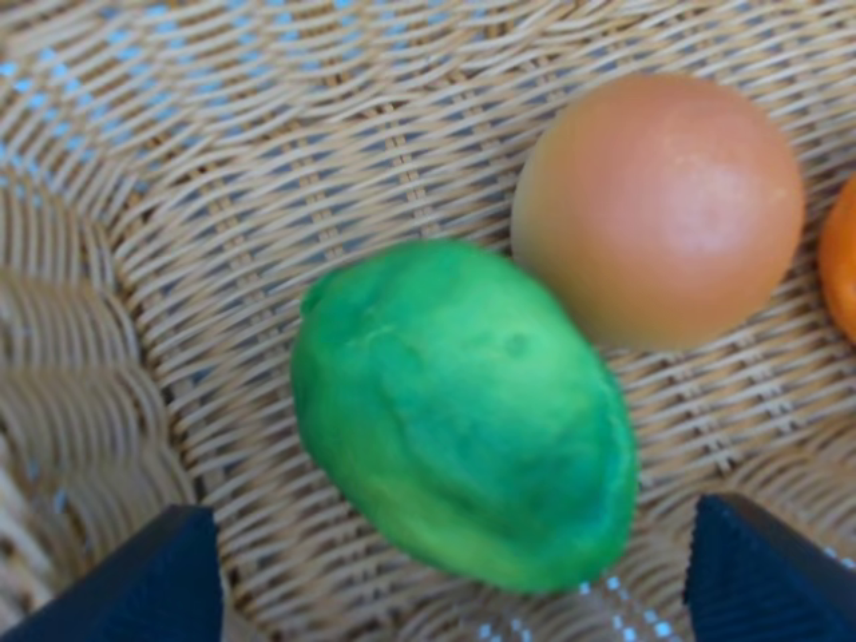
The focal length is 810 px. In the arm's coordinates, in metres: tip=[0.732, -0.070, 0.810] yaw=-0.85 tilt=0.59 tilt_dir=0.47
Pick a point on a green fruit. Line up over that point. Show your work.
Green fruit: at (463, 415)
Spot straight below the gripper: (435, 516)
Error right in the picture ≈ 0.004 m
Error up in the picture ≈ 0.018 m
Picture right, in the arm's axes = (cos(yaw), sin(yaw)) = (cos(-0.85), sin(-0.85)) = (0.660, -0.751)
Picture up, in the arm's axes = (-sin(yaw), cos(yaw)) = (0.751, 0.660)
Move = error right · picture right + error up · picture up = 0.004 · (0.660, -0.751) + 0.018 · (0.751, 0.660) = (0.016, 0.009) m
Goal = tip + move = (0.732, -0.070) + (0.016, 0.009) = (0.748, -0.061) m
Distance to move = √(0.016² + 0.009²) = 0.018 m
Already lined up (within 0.02 m)? 0.018 < 0.02, so yes
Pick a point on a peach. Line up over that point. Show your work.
Peach: at (658, 207)
Spot straight below the gripper: (435, 516)
Error right in the picture ≈ 0.049 m
Error up in the picture ≈ 0.062 m
Picture right, in the arm's axes = (cos(yaw), sin(yaw)) = (cos(-0.85), sin(-0.85)) = (0.660, -0.751)
Picture up, in the arm's axes = (-sin(yaw), cos(yaw)) = (0.751, 0.660)
Move = error right · picture right + error up · picture up = 0.049 · (0.660, -0.751) + 0.062 · (0.751, 0.660) = (0.079, 0.004) m
Goal = tip + move = (0.732, -0.070) + (0.079, 0.004) = (0.811, -0.066) m
Distance to move = √(0.079² + 0.004²) = 0.079 m
Already lined up (within 0.02 m)? 0.079 ≥ 0.02, so no
